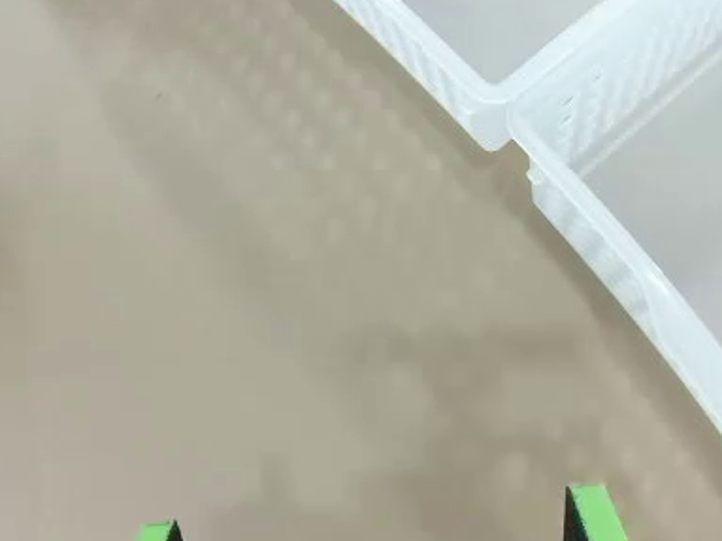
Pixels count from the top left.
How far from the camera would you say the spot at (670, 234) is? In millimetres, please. approximately 237 millimetres
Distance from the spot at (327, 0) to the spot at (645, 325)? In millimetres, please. approximately 182 millimetres
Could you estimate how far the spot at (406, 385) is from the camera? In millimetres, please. approximately 245 millimetres
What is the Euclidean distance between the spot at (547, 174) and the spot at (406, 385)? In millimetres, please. approximately 101 millimetres
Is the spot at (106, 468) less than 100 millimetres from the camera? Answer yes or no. no
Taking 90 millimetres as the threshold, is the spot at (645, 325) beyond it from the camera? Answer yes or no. yes
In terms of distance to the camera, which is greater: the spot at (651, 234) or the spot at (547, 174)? the spot at (651, 234)
